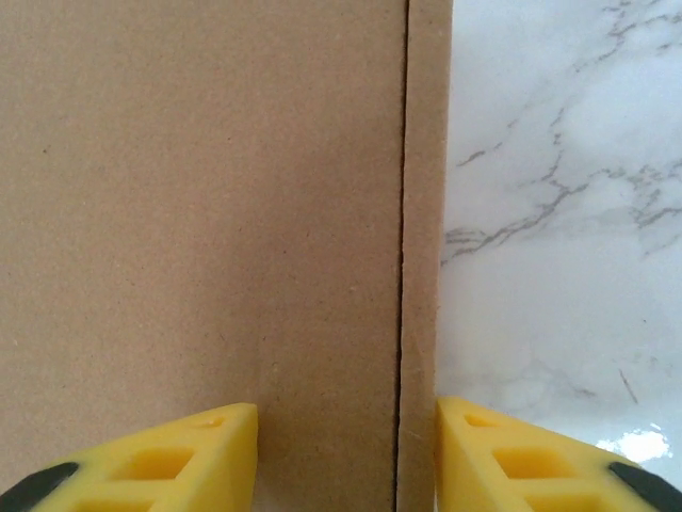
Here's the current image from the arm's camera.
What's the depth of the spot at (633,96) in this frame?
11.8 cm.

how far is it the lid located at (203,192) to the spot at (496,275)
8.7 cm.

Tell me the distance from the viewpoint to the spot at (306,147).
8.8 cm.

farther from camera: the side strip located at (426,245) or the spot at (496,275)?
The spot at (496,275).

The lid located at (203,192) is how far from the camera?
9.3 cm.

Please estimate how far the spot at (306,147) lies from the side strip located at (426,245).
3.2 cm.

Camera distance of the spot at (99,50)?
10.1 cm.

